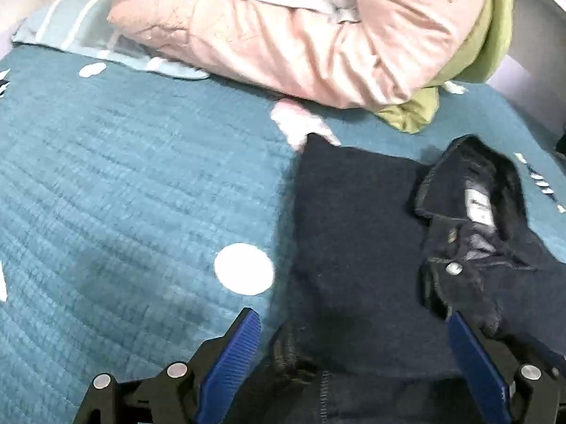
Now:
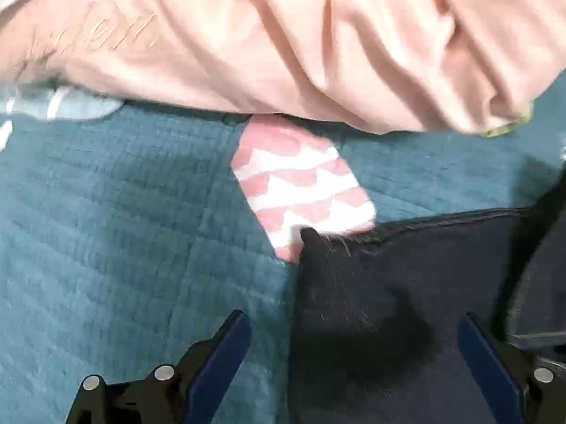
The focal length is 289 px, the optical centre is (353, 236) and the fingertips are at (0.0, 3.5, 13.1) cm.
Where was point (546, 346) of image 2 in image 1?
[448, 223]
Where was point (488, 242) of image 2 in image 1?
[402, 168]
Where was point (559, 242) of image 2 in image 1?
[448, 171]
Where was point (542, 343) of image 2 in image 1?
[444, 221]
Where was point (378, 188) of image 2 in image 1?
[341, 136]
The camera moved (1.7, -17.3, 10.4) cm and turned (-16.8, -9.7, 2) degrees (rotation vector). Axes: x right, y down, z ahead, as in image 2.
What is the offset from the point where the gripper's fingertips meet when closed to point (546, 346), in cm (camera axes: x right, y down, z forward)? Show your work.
In image 1: (448, 223)
Lens distortion: too large to triangulate
Estimated depth ~ 15.6 cm
Right of the camera ~ 13.3 cm
Down from the camera ~ 7.6 cm
Offset = (right, down, depth) - fingertips = (13.3, 7.6, 15.6) - (0.0, 3.5, 13.1) = (13.3, 4.1, 2.5) cm
If I closed now, would that point be between the fingertips? no
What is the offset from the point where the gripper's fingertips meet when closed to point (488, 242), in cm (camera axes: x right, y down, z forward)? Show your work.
In image 1: (402, 168)
Lens distortion: small
Corrected for the turn = (402, 168) rotated by (16.8, 9.7, -2) degrees = (460, 60)
Disparity in y = 60 - 242 = -182 px
Pixels from centre = 60 - 236 = -176 px
Depth = (focal length * move down - pixels from centre * move ahead) / disparity = (289 * (-17.3) - (-176) * 10.4) / (-182) = (-4999.7 - (-1830.4)) / (-182) = -3169.3 / (-182) = 17.4 cm
Right of the camera ~ 8.8 cm
Down from the camera ~ 0.4 cm
Offset = (right, down, depth) - fingertips = (8.8, 0.4, 17.4) - (0.0, 3.5, 13.1) = (8.8, -3.1, 4.3) cm
If I closed now, would that point be between the fingertips? no
